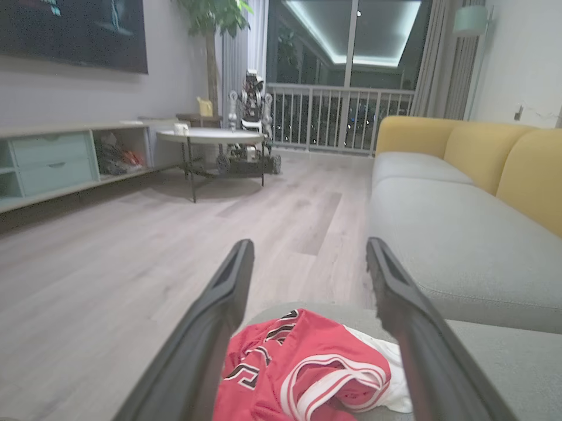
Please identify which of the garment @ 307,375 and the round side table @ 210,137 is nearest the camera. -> garment
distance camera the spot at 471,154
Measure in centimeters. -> 185.6
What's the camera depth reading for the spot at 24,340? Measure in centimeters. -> 87.0
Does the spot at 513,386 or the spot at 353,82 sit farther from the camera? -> spot at 353,82
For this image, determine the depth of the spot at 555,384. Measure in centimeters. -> 29.0
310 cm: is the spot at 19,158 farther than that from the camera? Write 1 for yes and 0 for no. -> 0
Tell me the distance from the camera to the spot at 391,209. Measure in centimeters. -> 104.5
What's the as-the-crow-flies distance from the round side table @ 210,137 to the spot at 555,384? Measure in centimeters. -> 206.8
